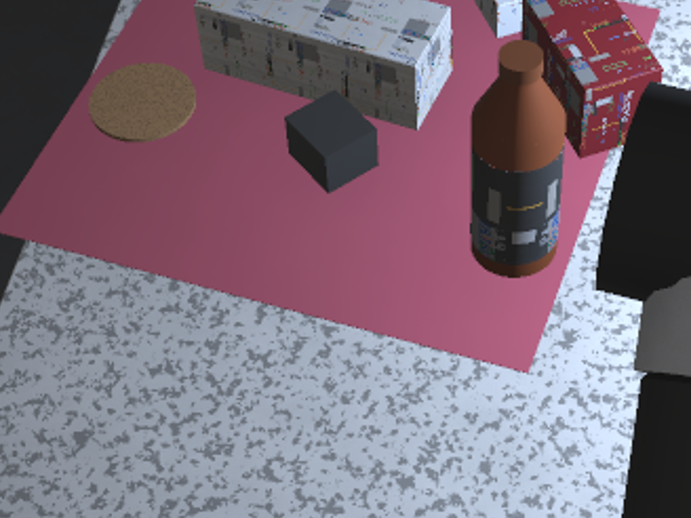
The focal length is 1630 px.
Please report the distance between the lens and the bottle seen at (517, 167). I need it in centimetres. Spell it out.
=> one hundred eleven centimetres
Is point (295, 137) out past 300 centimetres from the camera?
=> no
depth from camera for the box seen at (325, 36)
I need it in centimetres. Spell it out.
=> one hundred twenty-seven centimetres
